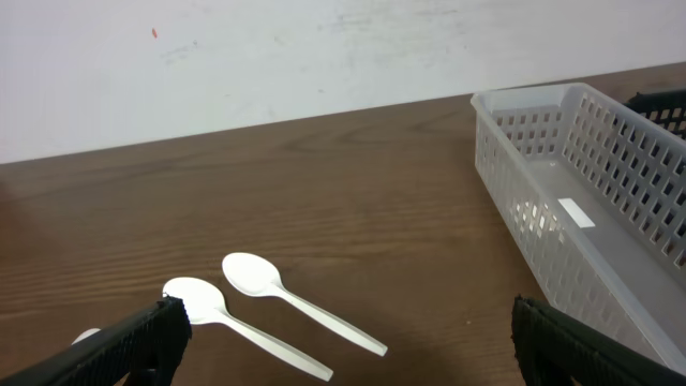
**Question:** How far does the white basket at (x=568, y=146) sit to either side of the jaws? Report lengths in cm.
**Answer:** 25.9 to the right

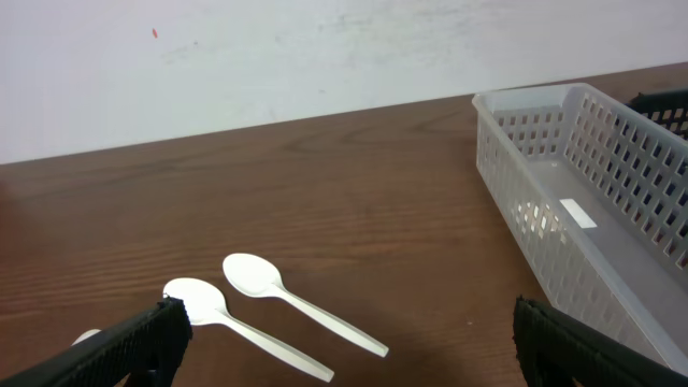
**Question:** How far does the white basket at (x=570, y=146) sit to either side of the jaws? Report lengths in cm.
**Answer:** 25.9 to the right

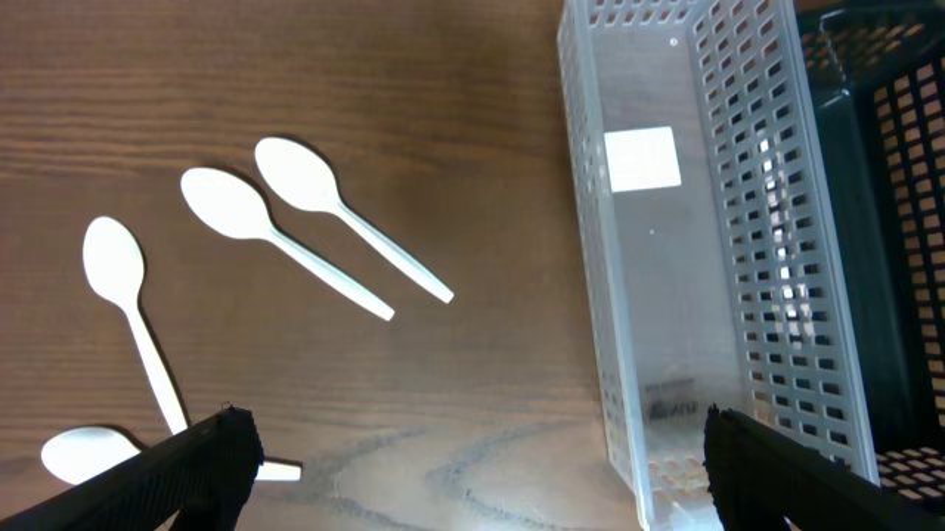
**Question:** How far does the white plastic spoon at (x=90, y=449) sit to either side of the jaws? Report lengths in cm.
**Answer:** 25.3 to the left

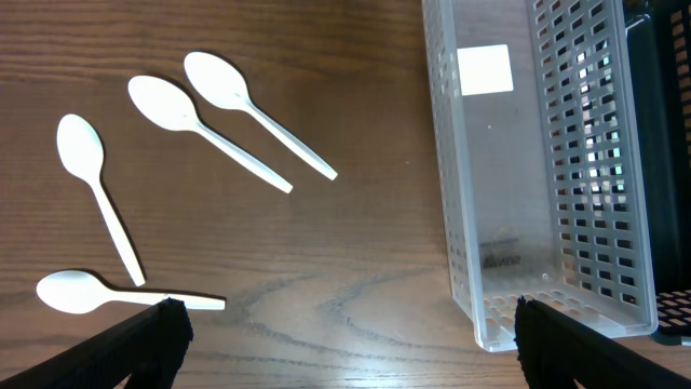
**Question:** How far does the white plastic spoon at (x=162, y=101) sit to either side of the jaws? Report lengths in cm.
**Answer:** 16.8 to the left

